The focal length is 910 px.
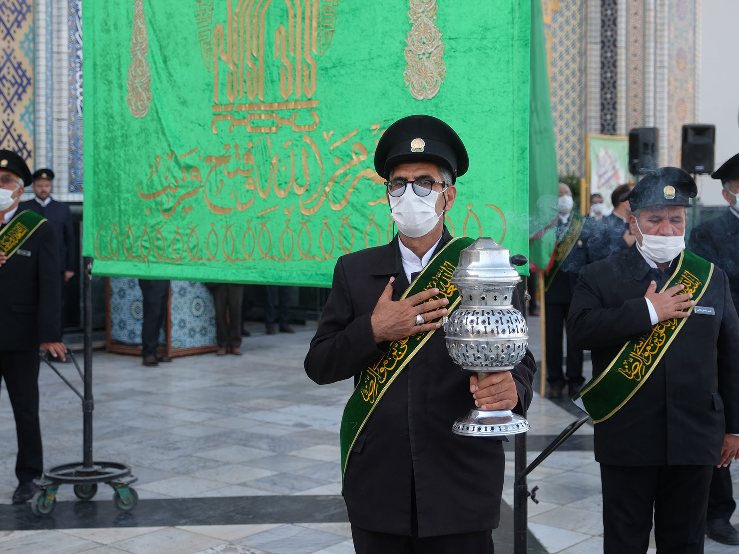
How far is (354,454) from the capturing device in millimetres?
2498

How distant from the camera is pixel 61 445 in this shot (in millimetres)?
6649

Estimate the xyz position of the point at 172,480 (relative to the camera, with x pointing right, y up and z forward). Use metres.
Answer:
(-1.25, -1.30, 5.76)

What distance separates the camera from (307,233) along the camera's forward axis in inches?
167

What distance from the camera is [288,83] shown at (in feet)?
14.1

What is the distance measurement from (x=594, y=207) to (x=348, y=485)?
10.8m

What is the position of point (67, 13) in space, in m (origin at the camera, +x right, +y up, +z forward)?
(-3.71, 3.24, 11.08)

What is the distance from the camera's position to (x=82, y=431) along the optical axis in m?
6.42

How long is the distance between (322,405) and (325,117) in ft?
15.3

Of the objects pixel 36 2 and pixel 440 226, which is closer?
pixel 440 226

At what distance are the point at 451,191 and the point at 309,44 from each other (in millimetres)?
1935

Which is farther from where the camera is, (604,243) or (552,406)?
(552,406)

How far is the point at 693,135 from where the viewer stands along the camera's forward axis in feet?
36.4

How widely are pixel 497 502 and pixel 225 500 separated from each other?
320 centimetres

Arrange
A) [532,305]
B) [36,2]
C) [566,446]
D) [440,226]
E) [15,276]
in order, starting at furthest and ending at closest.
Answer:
[532,305], [36,2], [566,446], [15,276], [440,226]

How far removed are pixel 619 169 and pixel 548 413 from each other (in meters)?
7.83

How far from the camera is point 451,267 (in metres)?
2.47

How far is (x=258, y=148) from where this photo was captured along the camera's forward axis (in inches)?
175

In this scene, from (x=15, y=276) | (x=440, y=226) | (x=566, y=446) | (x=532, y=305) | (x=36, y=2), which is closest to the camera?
(x=440, y=226)

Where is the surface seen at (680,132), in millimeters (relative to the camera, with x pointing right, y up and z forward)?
(7153, 3329, 20941)

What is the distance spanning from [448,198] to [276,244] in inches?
76.7

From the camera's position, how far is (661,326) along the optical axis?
11.0ft

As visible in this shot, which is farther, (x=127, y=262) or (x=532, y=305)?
(x=532, y=305)
